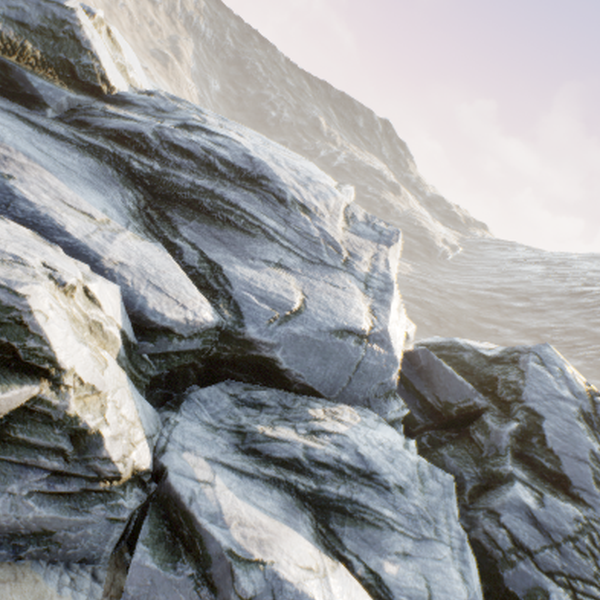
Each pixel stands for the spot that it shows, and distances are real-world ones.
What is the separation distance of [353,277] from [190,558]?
932 cm

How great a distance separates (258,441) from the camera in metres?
10.2

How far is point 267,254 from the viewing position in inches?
547

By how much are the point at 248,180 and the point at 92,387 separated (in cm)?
989

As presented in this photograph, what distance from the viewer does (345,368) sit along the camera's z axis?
12.8m

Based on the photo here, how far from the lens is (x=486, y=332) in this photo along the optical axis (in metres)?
82.1

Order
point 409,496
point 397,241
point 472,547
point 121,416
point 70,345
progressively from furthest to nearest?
point 397,241
point 472,547
point 409,496
point 121,416
point 70,345

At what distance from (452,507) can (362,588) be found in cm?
351

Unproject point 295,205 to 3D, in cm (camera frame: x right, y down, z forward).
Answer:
(-22, -315, 1593)

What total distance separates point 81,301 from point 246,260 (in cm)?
606

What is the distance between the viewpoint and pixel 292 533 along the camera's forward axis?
28.5ft

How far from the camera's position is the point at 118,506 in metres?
7.88

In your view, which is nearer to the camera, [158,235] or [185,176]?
[158,235]

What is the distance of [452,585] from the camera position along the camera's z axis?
31.3 ft

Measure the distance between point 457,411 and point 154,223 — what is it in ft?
36.1

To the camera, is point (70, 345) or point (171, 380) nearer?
point (70, 345)

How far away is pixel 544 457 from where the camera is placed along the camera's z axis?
1445 centimetres

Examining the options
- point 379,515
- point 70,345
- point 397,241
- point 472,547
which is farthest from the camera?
point 397,241

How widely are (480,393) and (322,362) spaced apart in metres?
6.53

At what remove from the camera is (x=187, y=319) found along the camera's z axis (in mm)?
9864

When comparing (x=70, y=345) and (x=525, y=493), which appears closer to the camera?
(x=70, y=345)

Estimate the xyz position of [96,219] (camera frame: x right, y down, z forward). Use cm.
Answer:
(-481, -193, 1088)

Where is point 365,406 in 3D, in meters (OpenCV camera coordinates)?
(1.60, 2.71, 13.27)
